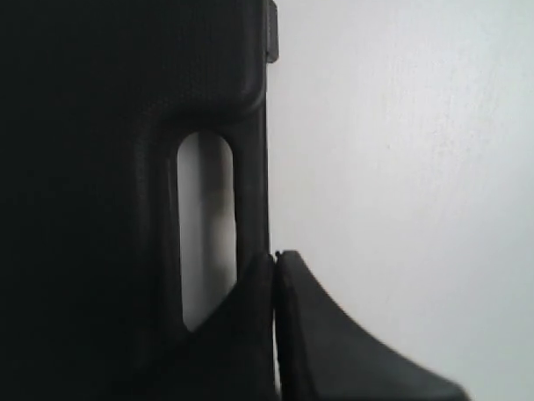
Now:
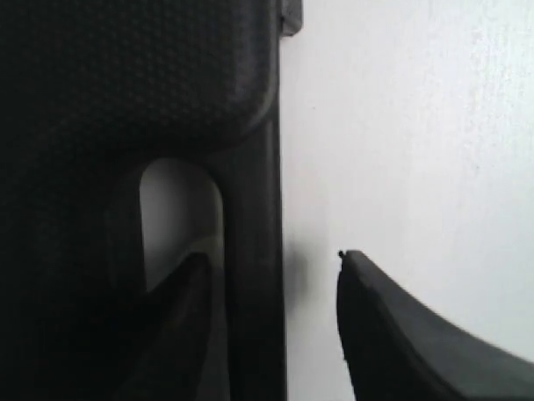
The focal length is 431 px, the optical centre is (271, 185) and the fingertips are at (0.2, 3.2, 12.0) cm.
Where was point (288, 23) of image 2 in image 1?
[270, 56]
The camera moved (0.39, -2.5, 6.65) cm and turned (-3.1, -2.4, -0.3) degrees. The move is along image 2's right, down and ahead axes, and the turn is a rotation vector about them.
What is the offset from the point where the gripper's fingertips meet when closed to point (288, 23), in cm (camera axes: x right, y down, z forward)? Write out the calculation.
Same point in image 1: (270, 56)
Lens distortion: small
Without the rotation = (270, 56) rotated by (3.1, 2.4, 0.3) degrees = (289, 30)
Shift in y = 30 - 23 = 7 px, too small to triangulate
Estimated depth: about 10.8 cm
Right of the camera = (x - centre x) * depth / focal length = (288 - 271) * 10.8 / 431 = 0.4 cm
Down from the camera = (y - centre y) * depth / focal length = (23 - 185) * 10.8 / 431 = -4.1 cm
Offset = (right, down, depth) - fingertips = (0.4, -4.1, 10.8) - (0.2, 3.2, 12.0) = (0.2, -7.3, -1.2) cm
Is that point where the fingertips would close? no
